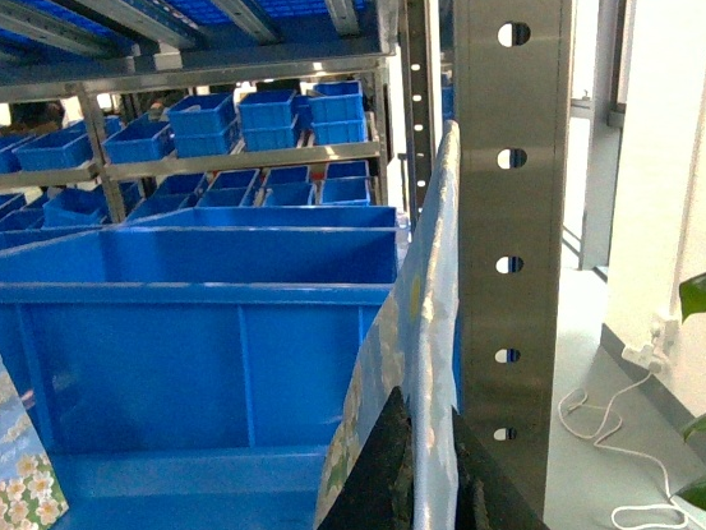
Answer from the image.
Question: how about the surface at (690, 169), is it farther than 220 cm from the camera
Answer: no

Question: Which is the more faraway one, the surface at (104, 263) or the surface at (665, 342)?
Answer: the surface at (665, 342)

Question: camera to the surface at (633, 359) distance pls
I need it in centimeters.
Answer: 153 cm

